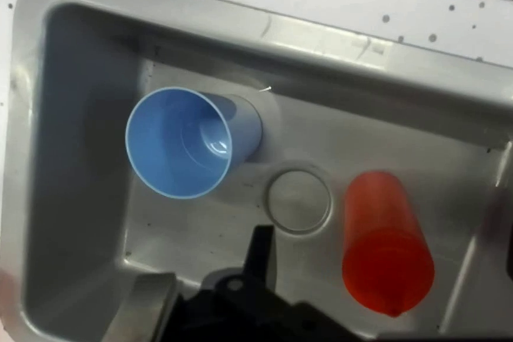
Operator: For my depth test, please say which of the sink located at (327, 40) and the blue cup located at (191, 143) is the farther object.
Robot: The blue cup is deeper.
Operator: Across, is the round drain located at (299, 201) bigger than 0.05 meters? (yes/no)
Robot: no
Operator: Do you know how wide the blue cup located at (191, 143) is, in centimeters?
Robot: Roughly 5.8 centimeters.
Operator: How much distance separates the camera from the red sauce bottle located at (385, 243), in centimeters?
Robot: About 14.7 centimeters from the camera.
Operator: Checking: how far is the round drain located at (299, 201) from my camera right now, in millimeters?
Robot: The depth is 246 millimeters.
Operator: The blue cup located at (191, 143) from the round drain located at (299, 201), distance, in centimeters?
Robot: Looks like 6.7 centimeters.
